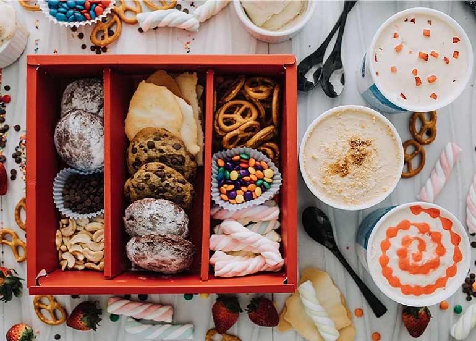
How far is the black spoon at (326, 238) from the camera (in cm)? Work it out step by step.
Edge pixels: (305, 207), (378, 317)
Actual span parallel to the image plane ≈ 13.3 cm
Span in pixels = √((378 − 305)² + (317 − 207)²) = 132 px
Focal length ≈ 610 px
Depth = focal length × actual span / span in pixels = 610 × 13.3 / 132 = 61.5 cm
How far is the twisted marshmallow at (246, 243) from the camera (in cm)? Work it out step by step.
Edge pixels: (209, 240), (282, 259)
Actual span parallel to the image plane ≈ 6.9 cm
Span in pixels = √((282 − 209)² + (259 − 240)²) = 75 px
Depth = focal length × actual span / span in pixels = 610 × 6.9 / 75 = 56.1 cm
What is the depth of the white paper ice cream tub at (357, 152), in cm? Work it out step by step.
Edge pixels: (350, 105), (350, 211)
Actual span parallel to the image plane ≈ 9.7 cm
Span in pixels = 211 − 105 = 106 px
Depth = focal length × actual span / span in pixels = 610 × 9.7 / 106 = 55.8 cm
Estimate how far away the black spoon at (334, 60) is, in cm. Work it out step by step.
Edge pixels: (344, 1), (330, 97)
Actual span parallel to the image plane ≈ 9.9 cm
Span in pixels = √((344 − 330)² + (97 − 1)²) = 97 px
Depth = focal length × actual span / span in pixels = 610 × 9.9 / 97 = 62.3 cm
